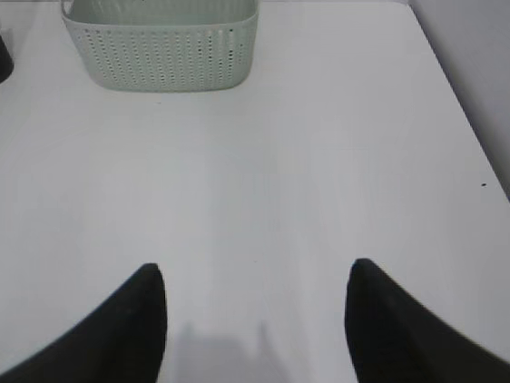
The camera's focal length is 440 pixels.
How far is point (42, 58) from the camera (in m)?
0.543
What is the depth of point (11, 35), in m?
0.567
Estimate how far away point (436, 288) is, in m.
0.369
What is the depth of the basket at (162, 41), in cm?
45.2
